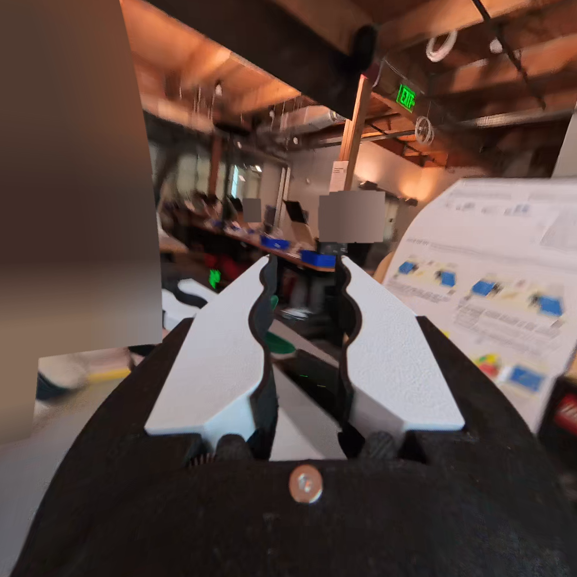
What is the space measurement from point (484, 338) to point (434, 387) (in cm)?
38.6

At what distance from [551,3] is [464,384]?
4.35 m

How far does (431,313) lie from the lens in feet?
1.45

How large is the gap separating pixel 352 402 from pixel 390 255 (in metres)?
0.52

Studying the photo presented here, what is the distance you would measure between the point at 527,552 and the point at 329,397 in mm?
617

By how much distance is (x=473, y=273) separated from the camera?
0.41 m

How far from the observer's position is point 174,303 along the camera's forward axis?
253mm

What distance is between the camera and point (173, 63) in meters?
5.08

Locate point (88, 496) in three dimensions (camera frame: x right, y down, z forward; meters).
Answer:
(-0.035, 0.037, 0.056)

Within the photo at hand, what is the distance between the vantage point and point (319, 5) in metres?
2.86

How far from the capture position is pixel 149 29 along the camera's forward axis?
427.5 centimetres

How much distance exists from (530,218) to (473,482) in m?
0.49

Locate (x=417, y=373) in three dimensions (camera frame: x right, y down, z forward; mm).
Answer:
(34, 22, 73)

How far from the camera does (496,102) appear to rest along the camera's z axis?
14.121ft

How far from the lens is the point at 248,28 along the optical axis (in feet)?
8.82

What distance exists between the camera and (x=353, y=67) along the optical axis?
3253 millimetres

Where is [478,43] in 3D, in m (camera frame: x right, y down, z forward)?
(2.258, -2.875, 3.157)
